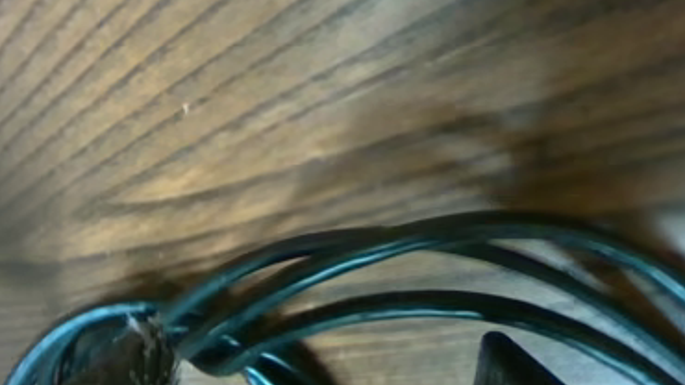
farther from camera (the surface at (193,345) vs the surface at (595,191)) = The surface at (193,345).
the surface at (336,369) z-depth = 0.152 m.
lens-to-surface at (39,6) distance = 0.147 m.
